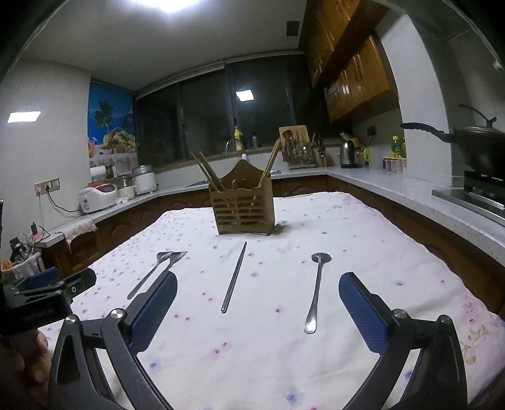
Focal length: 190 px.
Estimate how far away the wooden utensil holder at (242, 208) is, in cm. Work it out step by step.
Real size ≈ 18.3 cm
Edges: (238, 161), (244, 232)
Size in pixels = √((244 - 238)² + (232 - 161)²) = 71 px
Distance from the camera = focal length · real size / size in pixels = 190 · 18.3 / 71 = 49.0 cm
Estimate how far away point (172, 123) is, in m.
1.956
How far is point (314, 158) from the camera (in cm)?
165.3
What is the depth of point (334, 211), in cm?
52.9
